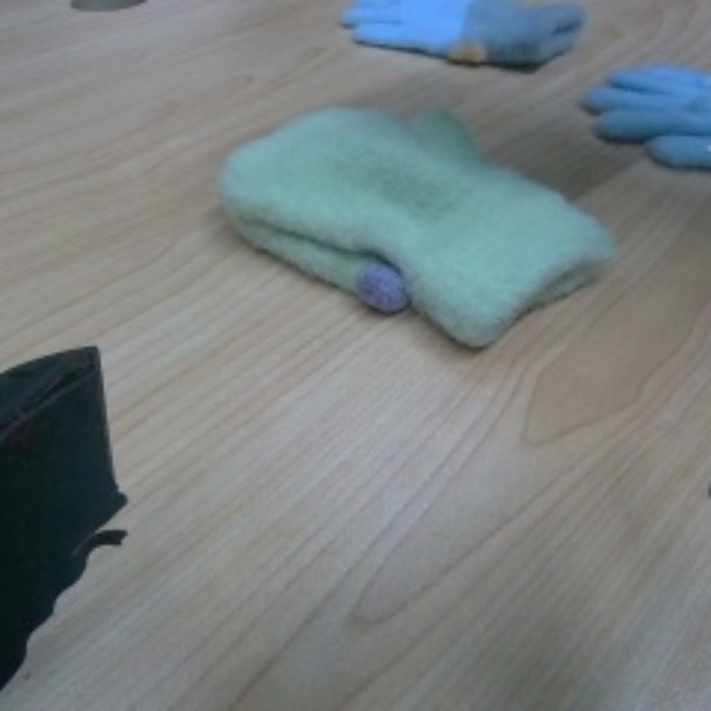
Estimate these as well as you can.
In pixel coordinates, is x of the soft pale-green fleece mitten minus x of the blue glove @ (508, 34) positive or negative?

Negative.

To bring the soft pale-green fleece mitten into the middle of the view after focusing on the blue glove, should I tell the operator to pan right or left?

Left.

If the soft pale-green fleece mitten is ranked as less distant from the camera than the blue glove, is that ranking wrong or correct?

Correct.

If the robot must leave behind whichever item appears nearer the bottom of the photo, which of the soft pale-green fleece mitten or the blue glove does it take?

The blue glove.

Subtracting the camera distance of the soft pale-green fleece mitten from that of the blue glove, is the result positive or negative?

Positive.

